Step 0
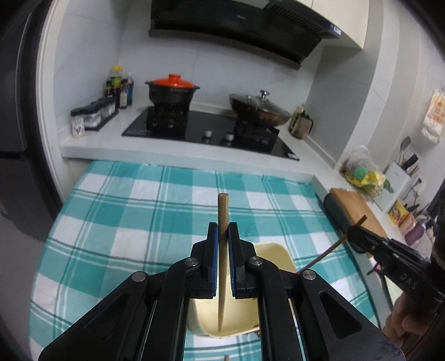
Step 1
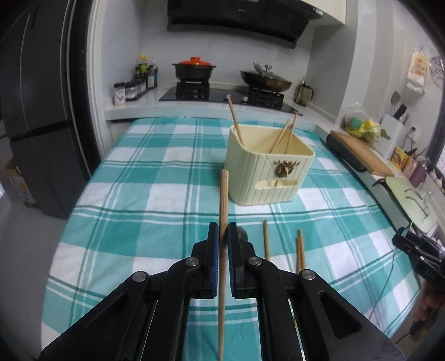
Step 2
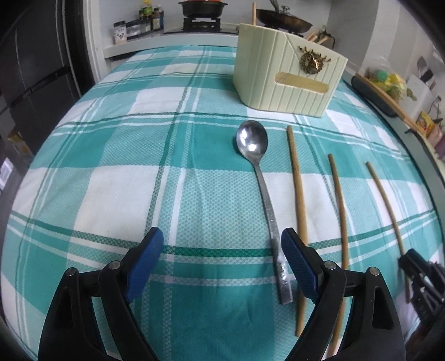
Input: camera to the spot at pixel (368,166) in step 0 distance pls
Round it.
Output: approximately 60 cm
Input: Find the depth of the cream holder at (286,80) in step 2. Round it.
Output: approximately 19 cm
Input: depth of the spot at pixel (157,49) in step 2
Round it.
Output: approximately 45 cm
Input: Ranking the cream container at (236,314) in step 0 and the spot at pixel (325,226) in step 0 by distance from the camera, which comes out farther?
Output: the spot at pixel (325,226) in step 0
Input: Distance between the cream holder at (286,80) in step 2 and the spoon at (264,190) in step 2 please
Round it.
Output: approximately 16 cm
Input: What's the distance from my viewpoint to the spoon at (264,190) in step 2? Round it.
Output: approximately 15 cm
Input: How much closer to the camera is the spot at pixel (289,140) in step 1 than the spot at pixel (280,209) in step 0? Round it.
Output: 15 cm
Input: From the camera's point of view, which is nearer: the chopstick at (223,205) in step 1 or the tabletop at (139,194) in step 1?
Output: the chopstick
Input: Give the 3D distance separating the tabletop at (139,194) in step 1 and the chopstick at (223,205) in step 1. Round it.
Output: approximately 25 cm
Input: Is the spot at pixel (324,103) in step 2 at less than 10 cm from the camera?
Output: no
